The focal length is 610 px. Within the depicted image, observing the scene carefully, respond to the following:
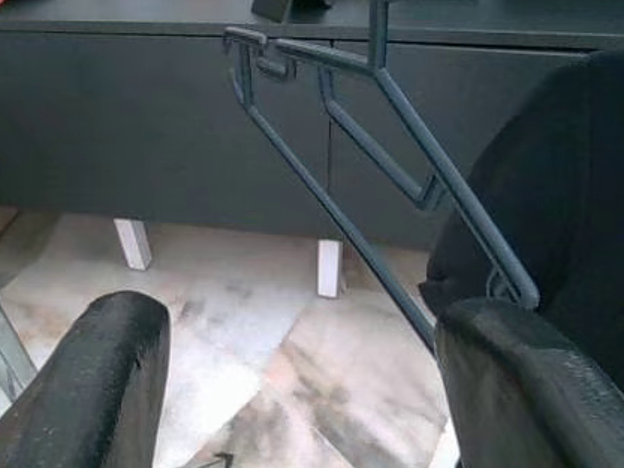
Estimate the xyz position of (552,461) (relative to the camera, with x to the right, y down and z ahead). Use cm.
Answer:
(2.6, 2.4, 6.5)

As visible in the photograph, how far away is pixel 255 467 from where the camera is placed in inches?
34.22

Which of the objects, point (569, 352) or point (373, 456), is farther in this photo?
point (373, 456)

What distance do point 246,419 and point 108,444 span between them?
0.914m

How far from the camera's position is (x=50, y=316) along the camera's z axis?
1.083m

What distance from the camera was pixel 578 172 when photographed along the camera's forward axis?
0.351 metres

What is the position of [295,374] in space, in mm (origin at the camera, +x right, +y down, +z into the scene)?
(-26, 233, 992)

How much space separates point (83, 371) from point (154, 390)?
21 millimetres

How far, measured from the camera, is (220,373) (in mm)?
993

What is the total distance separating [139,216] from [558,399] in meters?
0.951

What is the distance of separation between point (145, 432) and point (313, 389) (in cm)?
92.0

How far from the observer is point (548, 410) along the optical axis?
0.221 feet

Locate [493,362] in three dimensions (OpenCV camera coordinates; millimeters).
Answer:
(24, 17, 80)

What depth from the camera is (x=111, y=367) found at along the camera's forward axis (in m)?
0.069

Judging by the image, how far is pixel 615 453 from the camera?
0.200ft

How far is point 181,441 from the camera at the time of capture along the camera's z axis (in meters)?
0.898

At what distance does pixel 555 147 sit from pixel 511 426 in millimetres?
313

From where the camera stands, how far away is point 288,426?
0.921m

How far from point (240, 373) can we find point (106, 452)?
963 mm

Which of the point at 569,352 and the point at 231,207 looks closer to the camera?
the point at 569,352
